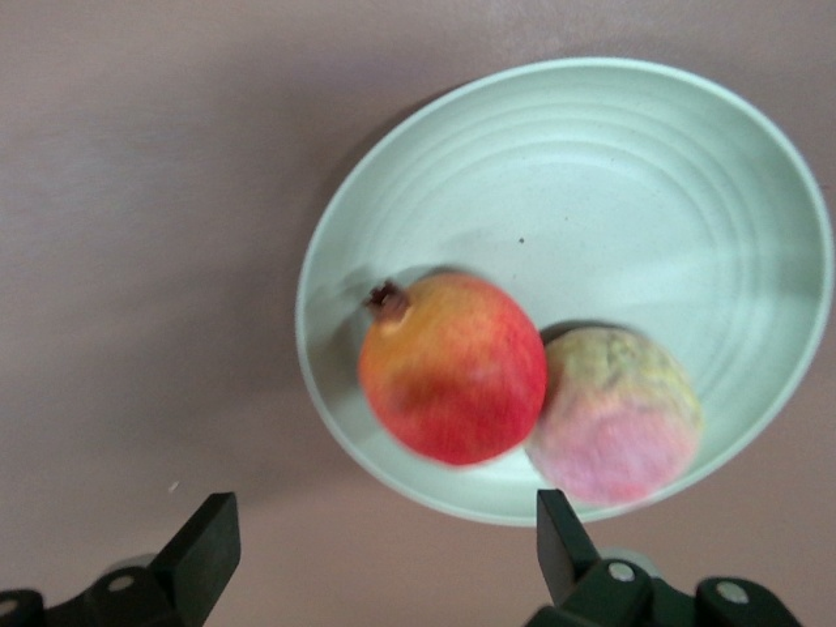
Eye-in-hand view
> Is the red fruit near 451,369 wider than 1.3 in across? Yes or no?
Yes.
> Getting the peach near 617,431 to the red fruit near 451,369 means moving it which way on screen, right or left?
Left.
